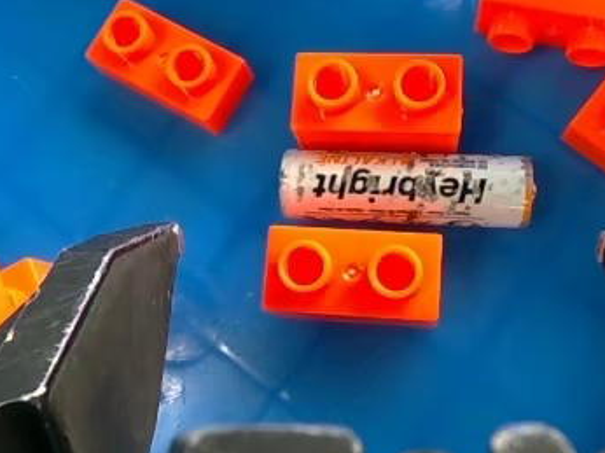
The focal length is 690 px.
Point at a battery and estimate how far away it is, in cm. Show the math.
Position in the image: (406, 189)
Opposite edges: (280, 185), (533, 193)
Apparent span = √((533 − 280)² + (193 − 185)²) = 253 px
Physical span ≈ 4.8 cm
Depth = focal length × physical span ÷ apparent span = 690 × 4.8 ÷ 253 = 13.1 cm
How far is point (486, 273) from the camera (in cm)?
13.7
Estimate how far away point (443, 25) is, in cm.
14.8
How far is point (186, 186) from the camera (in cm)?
14.6
